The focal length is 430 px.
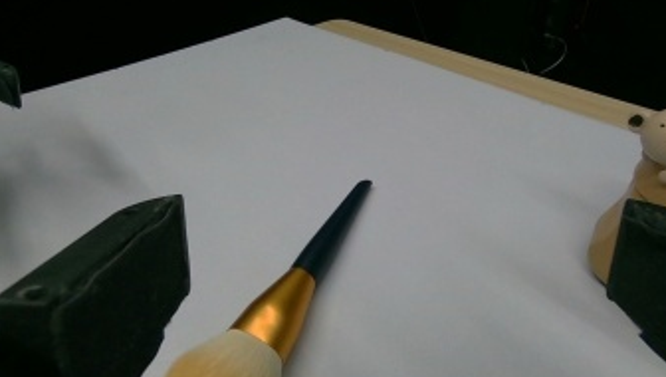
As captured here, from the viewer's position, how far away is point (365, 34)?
60.4 cm

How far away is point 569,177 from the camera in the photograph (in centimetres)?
29.3

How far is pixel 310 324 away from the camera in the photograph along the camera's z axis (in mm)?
221

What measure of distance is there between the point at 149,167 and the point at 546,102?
0.369 m

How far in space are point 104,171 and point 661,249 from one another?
36.5 cm

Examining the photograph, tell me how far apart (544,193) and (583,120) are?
0.116m

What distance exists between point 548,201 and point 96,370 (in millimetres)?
276

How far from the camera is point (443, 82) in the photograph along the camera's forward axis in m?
0.429

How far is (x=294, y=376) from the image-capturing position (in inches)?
7.91

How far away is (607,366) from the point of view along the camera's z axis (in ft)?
0.616

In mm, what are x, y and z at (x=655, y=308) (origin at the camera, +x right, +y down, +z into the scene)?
(58, 21, 74)

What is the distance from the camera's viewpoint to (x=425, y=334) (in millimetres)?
210

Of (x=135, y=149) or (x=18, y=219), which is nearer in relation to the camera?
(x=18, y=219)

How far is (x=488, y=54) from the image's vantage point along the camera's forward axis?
4.451ft

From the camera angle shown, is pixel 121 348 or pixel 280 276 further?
pixel 280 276

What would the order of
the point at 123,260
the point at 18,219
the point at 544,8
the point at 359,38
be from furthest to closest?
1. the point at 544,8
2. the point at 359,38
3. the point at 18,219
4. the point at 123,260

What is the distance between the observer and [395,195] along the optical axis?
29.5 centimetres

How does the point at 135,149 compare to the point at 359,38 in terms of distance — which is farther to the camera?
the point at 359,38

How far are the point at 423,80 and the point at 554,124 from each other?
138mm

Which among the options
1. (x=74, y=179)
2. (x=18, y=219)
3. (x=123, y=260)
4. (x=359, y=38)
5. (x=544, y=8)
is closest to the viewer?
(x=123, y=260)

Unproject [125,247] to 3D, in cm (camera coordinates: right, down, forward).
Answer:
(-3.2, 0.9, 7.0)

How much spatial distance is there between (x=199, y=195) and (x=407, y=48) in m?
0.361

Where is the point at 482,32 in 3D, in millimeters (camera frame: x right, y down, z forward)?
(477, -495, 1333)
